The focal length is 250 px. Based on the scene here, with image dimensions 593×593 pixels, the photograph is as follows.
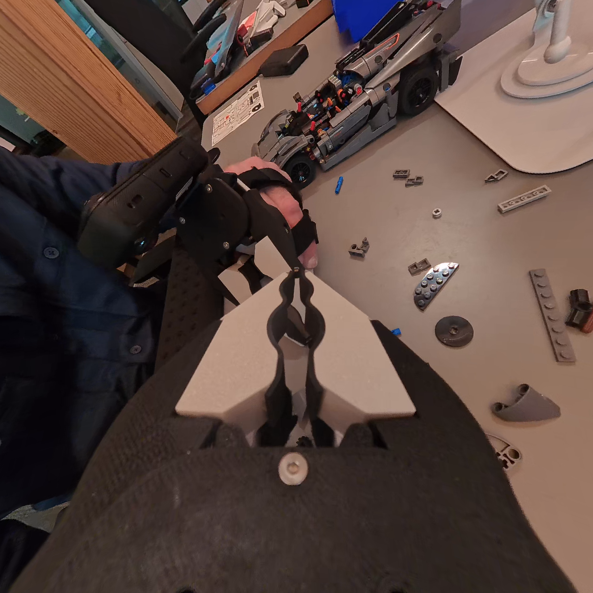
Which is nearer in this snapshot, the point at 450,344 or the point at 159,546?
the point at 159,546

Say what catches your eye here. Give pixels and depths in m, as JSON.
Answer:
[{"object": "partly built grey lego car", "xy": [353, 96], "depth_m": 0.295}]

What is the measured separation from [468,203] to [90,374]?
47.3 centimetres

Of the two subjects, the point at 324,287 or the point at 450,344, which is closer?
the point at 324,287

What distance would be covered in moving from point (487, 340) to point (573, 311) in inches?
1.90

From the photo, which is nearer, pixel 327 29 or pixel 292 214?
pixel 292 214

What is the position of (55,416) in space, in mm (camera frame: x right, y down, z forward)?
(-281, 140, 290)

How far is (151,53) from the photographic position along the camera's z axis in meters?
1.030

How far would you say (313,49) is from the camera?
540 millimetres

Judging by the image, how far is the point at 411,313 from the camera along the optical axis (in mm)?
206

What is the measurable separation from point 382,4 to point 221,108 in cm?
43.0

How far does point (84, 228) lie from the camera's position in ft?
0.398

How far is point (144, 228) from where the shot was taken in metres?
0.128

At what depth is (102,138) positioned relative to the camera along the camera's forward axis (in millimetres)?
630

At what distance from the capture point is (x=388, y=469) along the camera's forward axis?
4.9cm

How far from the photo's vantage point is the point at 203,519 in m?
0.043

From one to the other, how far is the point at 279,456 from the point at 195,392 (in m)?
0.030

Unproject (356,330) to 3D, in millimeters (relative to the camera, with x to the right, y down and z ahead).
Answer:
(22, 12, 91)
